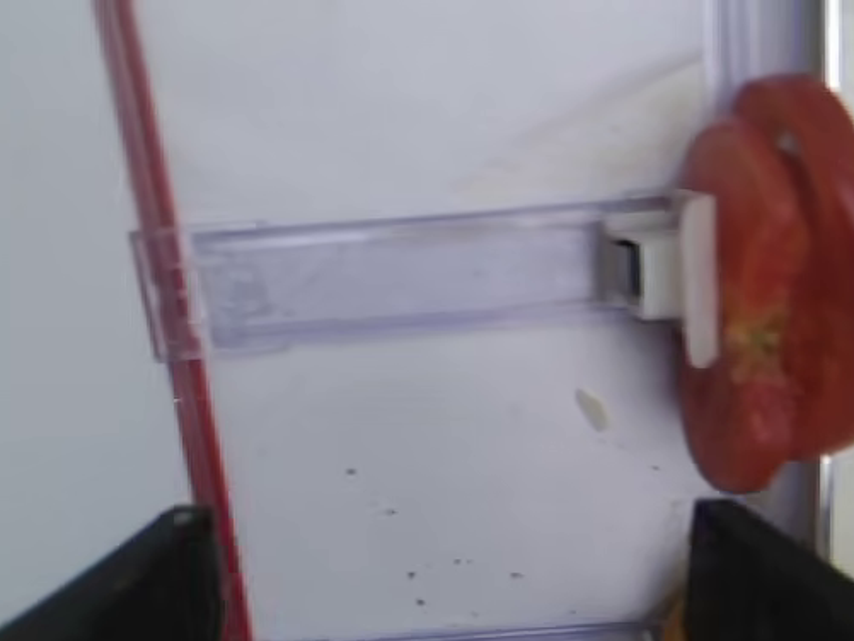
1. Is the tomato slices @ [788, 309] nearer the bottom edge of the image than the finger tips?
No.
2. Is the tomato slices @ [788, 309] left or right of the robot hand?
Right.
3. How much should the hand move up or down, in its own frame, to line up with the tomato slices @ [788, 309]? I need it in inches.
Up: 0.5 inches.
